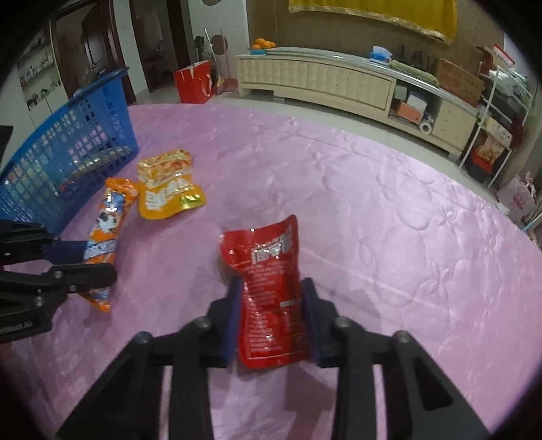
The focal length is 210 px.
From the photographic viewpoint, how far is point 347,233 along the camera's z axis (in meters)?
0.15

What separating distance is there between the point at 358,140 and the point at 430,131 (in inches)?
49.05

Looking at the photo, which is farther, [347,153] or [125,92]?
[125,92]

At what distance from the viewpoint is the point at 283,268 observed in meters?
0.13

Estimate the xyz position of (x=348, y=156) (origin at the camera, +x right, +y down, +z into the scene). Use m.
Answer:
(0.083, -0.081, 0.206)

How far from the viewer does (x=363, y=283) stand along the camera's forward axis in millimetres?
127

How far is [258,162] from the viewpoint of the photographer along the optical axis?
0.662 feet

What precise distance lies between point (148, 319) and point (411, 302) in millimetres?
183

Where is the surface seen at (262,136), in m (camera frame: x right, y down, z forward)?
(-0.012, -0.114, 0.233)

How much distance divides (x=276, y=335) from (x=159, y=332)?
0.256 feet

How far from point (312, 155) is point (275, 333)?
173 millimetres

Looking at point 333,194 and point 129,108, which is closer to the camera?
point 333,194

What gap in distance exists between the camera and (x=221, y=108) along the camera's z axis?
0.30 meters

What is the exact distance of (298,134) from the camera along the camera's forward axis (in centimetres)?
23.4

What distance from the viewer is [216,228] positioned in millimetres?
157

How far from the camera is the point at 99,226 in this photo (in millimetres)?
113

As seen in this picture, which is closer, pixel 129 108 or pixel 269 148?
pixel 269 148
